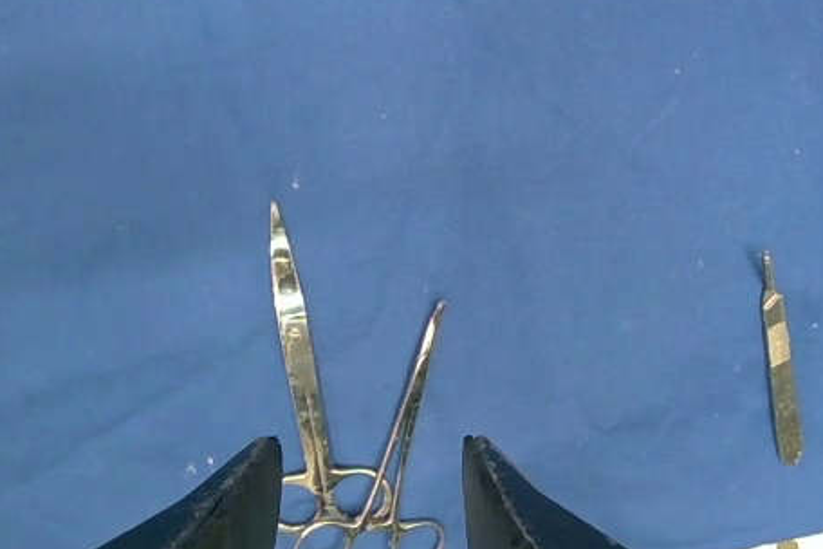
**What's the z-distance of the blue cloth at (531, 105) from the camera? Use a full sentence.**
The camera depth at the blue cloth at (531, 105) is 238 mm.

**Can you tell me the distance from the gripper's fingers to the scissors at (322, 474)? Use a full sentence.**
The scissors at (322, 474) are located 144 mm from the end effector's fingertips.

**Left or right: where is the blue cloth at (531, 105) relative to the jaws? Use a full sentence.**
In the photo, the blue cloth at (531, 105) is found to the right of the gripper.

